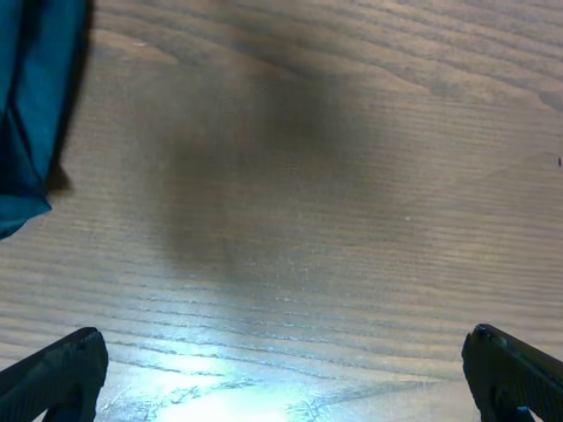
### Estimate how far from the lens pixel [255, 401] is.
About 0.215 meters.

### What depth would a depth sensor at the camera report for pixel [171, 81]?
0.230 meters, roughly.

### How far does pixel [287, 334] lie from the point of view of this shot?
0.221 meters or so.

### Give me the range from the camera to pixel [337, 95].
Approximately 0.240 meters.

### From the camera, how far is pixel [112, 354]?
It's about 0.210 meters away.

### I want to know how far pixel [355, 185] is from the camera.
Somewhere near 0.235 meters.

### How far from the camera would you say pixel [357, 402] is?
Estimated at 0.221 meters.

